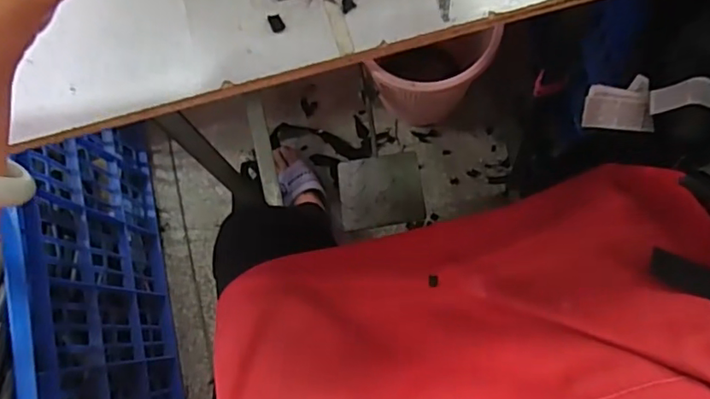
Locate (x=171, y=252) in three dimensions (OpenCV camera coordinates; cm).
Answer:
(-35.5, 10.5, 107.3)

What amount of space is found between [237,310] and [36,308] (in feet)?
1.062

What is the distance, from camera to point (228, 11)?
36.9cm

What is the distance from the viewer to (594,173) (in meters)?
0.500

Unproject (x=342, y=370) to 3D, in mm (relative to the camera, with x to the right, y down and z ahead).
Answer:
(-10, 145, 454)

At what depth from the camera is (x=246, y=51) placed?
361 mm

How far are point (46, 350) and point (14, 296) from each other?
0.074 m

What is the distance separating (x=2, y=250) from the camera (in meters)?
0.656

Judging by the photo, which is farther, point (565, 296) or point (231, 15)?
point (565, 296)

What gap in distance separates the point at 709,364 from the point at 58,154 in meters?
0.867

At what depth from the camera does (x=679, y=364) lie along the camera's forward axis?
395 mm

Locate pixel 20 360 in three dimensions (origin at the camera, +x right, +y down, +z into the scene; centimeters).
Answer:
(-37.9, 18.5, 62.4)

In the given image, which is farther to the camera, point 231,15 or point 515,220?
point 515,220

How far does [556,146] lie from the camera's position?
0.843m

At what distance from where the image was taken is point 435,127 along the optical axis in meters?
1.044

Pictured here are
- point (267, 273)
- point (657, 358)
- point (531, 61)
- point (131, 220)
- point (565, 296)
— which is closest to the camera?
point (657, 358)

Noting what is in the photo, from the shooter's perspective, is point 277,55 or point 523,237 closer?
point 277,55

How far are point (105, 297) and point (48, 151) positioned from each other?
232 millimetres

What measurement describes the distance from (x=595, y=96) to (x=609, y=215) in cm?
14.4

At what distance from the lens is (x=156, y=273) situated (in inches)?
41.48

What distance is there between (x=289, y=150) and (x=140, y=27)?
67.0 cm

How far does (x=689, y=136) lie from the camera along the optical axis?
0.492 meters

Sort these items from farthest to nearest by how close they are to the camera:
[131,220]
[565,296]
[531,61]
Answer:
[131,220] → [531,61] → [565,296]
